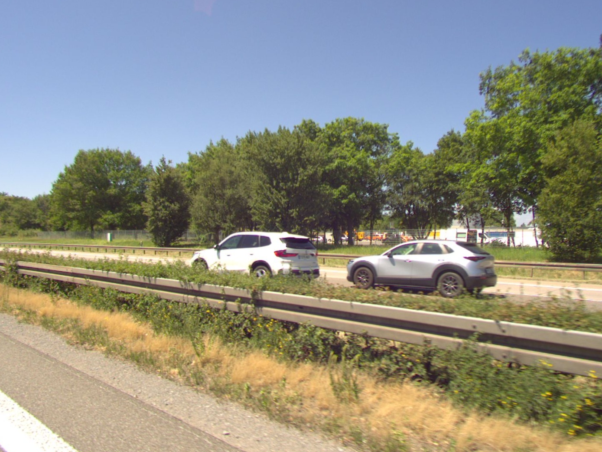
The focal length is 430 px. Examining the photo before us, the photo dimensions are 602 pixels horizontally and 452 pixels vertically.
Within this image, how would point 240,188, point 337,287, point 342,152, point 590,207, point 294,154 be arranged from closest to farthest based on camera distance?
point 337,287
point 590,207
point 294,154
point 240,188
point 342,152

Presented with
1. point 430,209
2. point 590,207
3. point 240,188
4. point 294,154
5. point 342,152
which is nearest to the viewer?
point 590,207

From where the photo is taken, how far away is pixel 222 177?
39.2 m

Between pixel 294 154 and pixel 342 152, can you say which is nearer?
pixel 294 154

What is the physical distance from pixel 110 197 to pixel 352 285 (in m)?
77.6

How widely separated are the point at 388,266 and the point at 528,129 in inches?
1008

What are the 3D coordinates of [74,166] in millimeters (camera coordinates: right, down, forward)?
(-40327, -10350, 76427)

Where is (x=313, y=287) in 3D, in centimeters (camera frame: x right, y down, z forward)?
(31, 145, 1049)

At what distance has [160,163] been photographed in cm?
4505

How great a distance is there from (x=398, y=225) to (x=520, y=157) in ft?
85.7

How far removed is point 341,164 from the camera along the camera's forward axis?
41.4m

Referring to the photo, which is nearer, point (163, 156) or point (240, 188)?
point (240, 188)

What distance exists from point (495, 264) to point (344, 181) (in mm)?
31422

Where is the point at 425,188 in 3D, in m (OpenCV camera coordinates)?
(13.48, -3.90, 46.88)

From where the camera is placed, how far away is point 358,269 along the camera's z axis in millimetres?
9742

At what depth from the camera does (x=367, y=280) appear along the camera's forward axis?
947 centimetres

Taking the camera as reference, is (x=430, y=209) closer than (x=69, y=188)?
Yes

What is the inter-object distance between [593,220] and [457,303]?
15210 millimetres

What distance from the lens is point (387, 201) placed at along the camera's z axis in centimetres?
5352

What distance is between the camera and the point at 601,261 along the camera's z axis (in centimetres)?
936

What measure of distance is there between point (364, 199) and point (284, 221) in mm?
14476

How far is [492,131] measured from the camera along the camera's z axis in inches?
1319

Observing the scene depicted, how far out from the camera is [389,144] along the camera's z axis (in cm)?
4467
